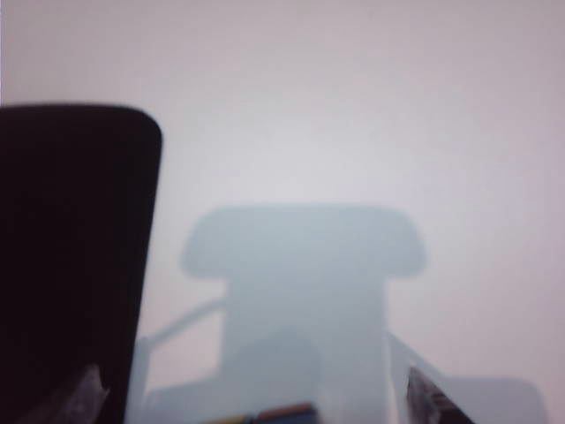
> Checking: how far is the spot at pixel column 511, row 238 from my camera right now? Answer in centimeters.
15cm
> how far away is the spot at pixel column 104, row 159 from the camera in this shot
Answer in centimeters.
16cm
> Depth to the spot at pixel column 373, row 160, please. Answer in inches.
6in
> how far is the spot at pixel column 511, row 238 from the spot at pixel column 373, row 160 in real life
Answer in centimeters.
6cm
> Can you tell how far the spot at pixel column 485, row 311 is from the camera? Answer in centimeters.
14cm
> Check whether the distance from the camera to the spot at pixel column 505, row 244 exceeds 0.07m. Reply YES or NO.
YES
